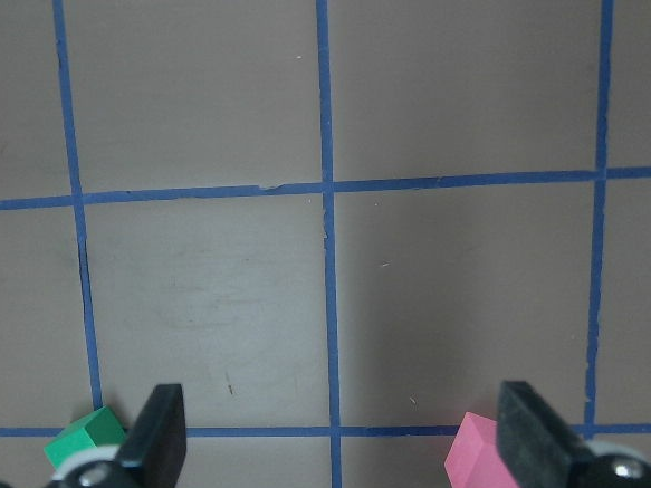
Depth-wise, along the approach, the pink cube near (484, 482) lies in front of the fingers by 25.3 cm.
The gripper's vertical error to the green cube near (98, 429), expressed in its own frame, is 18.6 cm down.
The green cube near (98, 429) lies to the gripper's left.
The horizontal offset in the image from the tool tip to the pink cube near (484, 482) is 13.7 cm to the right.
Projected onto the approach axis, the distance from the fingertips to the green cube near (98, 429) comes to 30.7 cm.
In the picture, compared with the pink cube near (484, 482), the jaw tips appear higher.
